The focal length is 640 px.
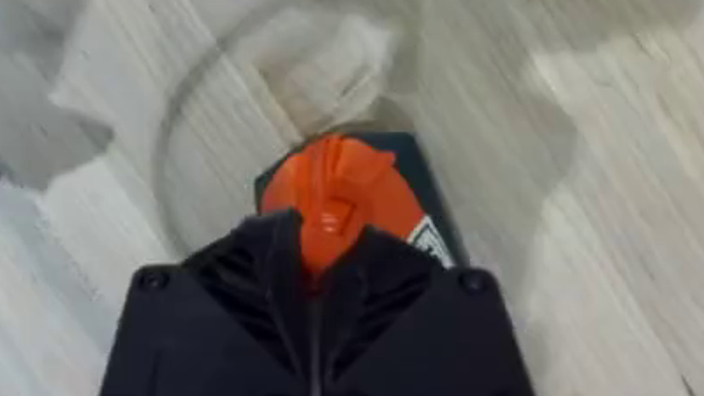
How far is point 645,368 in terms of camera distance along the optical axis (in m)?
0.321

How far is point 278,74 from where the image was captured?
29.6cm

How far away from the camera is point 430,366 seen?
0.460 feet

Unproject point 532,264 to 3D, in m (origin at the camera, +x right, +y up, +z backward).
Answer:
(0.085, -0.032, -0.312)

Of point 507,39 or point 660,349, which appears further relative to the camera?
point 660,349

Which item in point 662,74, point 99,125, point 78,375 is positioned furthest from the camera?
point 78,375

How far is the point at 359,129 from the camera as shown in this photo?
30.0 cm

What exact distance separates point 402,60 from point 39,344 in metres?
0.244

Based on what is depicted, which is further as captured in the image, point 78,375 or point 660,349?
point 78,375

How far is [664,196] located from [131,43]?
25.5cm

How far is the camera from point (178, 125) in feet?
1.002

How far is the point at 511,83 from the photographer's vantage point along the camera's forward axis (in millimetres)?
291

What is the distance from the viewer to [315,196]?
0.193 meters

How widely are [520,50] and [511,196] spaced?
0.066 m

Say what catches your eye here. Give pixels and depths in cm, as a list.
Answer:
- pouch (398,205): 21.4 cm

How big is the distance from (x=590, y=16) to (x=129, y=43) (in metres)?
0.207

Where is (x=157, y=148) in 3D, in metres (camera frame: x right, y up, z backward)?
(-0.095, 0.024, -0.309)

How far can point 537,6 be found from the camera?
28.2 cm
